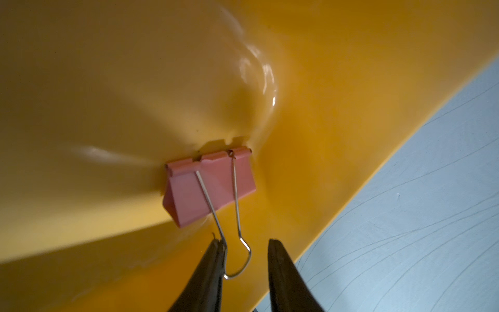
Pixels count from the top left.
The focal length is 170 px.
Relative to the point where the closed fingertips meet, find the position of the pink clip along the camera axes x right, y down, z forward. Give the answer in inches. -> [-1.2, -1.1, -0.5]
